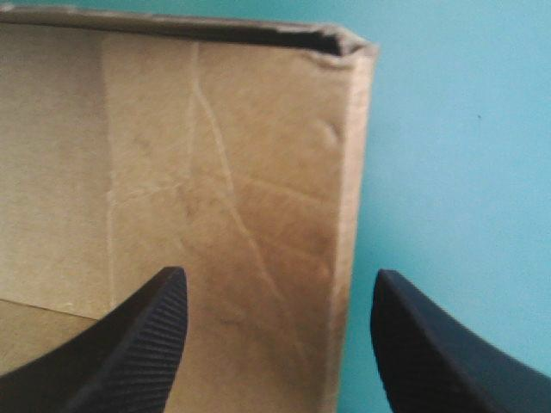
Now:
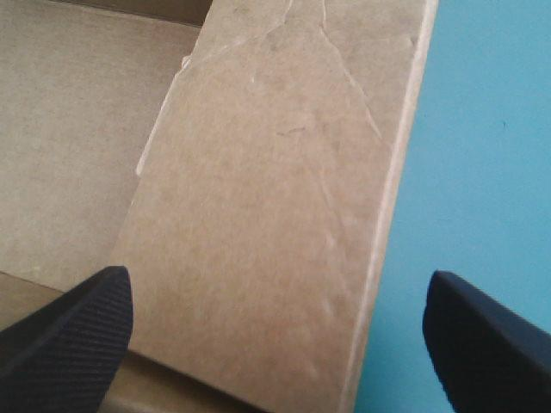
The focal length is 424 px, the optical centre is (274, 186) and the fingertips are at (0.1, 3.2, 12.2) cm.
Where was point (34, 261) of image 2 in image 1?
[65, 299]
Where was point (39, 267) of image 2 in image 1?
[70, 302]
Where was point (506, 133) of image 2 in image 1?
[482, 125]
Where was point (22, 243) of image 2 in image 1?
[48, 284]
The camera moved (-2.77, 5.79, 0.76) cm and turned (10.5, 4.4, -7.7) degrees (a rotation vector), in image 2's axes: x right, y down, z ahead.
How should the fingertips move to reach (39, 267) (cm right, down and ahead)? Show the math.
Same point in image 1: (70, 302)
Lens distortion: small
With the camera's turn undone = (70, 302) rotated by (-10.5, -4.4, 7.7) degrees = (-8, 363)
Shift in y = 363 − 267 = 96 px
Pixels from centre = 363 − 186 = 177 px
Depth = (focal length × move down − pixels from centre × move ahead) / shift = (424 × 5.79 − 177 × 0.76) / 96 = (2454.96 − 134.52) / 96 = 2320.44 / 96 = 24.2 cm
Right of the camera ≈ -13.3 cm
Down from the camera ≈ 4.5 cm
Offset = (right, down, depth) − fingertips = (-13.3, 4.5, 24.2) − (0.1, 3.2, 12.2) = (-13.4, 1.3, 12.0) cm
Between the fingers? no
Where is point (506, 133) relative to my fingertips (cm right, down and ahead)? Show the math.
Same point in image 1: (482, 125)
Lens distortion: small
With the camera's turn undone = (482, 125) rotated by (-10.5, -4.4, 7.7) degrees = (443, 229)
Shift in y = 229 − 133 = 96 px
Pixels from centre = 229 − 186 = 43 px
Depth = (focal length × move down − pixels from centre × move ahead) / shift = (424 × 5.79 − 43 × 0.76) / 96 = (2454.96 − 32.68) / 96 = 2422.28 / 96 = 25.2 cm
Right of the camera ≈ 13.6 cm
Down from the camera ≈ -3.1 cm
Offset = (right, down, depth) − fingertips = (13.6, -3.1, 25.2) − (0.1, 3.2, 12.2) = (13.5, -6.3, 13.0) cm
Between the fingers? no
